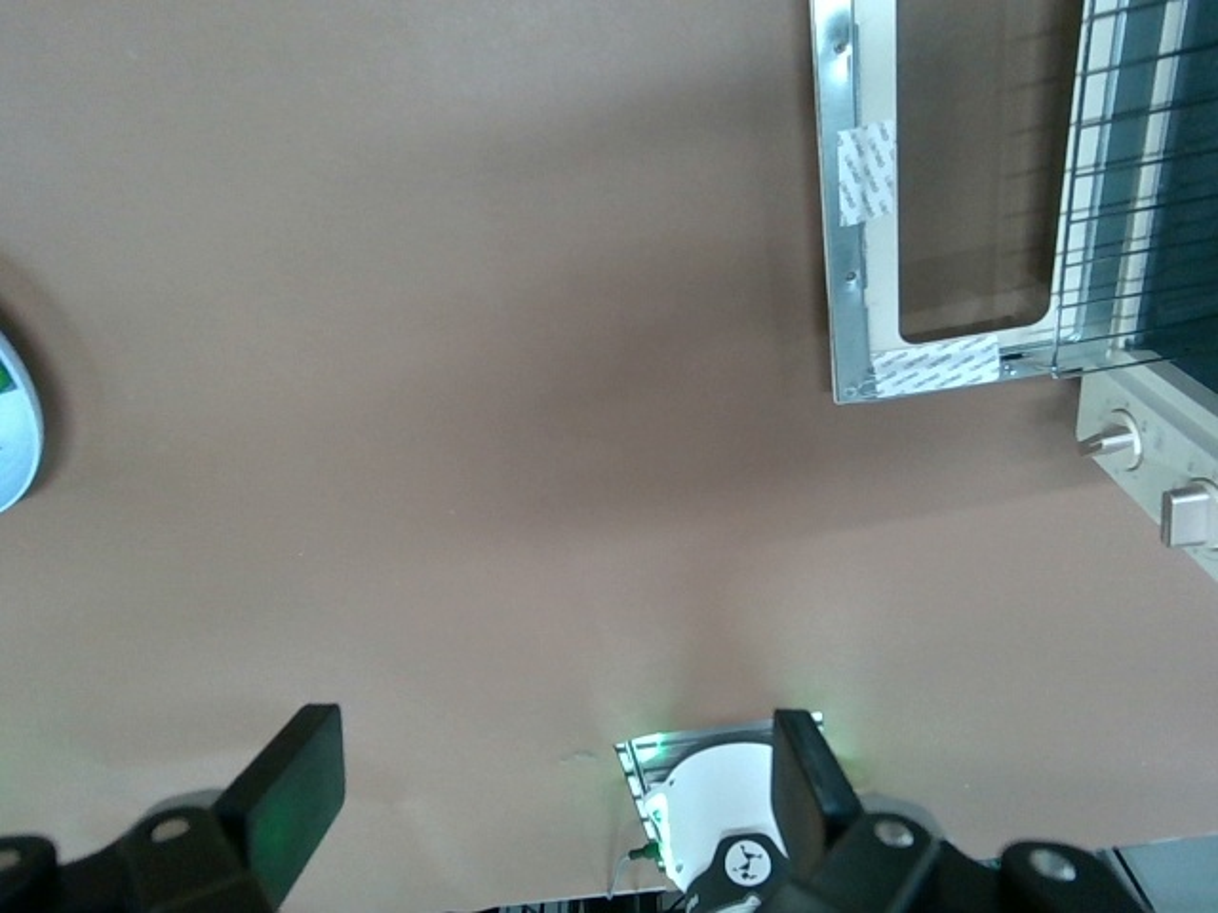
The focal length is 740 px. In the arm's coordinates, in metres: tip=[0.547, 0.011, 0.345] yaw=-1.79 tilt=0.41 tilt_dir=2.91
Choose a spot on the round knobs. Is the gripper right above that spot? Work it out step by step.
Round knobs: at (1114, 444)
Where the gripper would land: (604, 255)
Error right in the image ≈ 0.295 m
Error up in the image ≈ -0.089 m
Image right, in the arm's axes = (cos(yaw), sin(yaw)) = (cos(-1.79), sin(-1.79)) = (-0.217, -0.976)
Image up, in the arm's axes = (-sin(yaw), cos(yaw)) = (0.976, -0.217)
Move = error right * image right + error up * image up = 0.295 * (-0.217, -0.976) + (-0.089) * (0.976, -0.217) = (-0.151, -0.269) m
Goal = tip + move = (0.547, 0.011) + (-0.151, -0.269) = (0.396, -0.258) m
Length of the move = sqrt((-0.151)^2 + (-0.269)^2) = 0.308 m
Lined up (within 0.02 m)? 0.308 >= 0.02, so no
